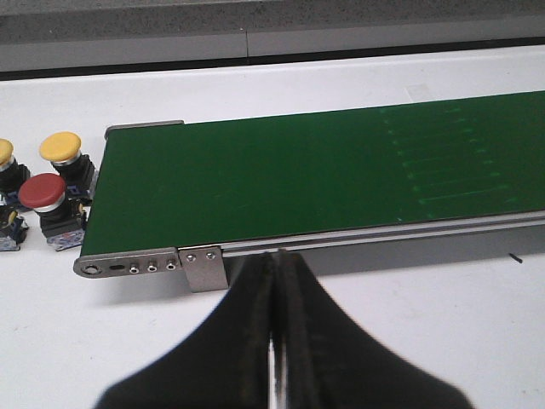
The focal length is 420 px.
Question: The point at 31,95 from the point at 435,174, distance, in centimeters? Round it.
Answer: around 53 cm

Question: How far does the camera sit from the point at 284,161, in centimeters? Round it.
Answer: around 39 cm

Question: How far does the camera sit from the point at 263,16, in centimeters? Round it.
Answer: around 56 cm

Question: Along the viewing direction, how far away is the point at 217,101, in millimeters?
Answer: around 565 mm

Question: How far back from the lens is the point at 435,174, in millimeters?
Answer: around 375 mm

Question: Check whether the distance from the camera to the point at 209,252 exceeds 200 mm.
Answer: yep

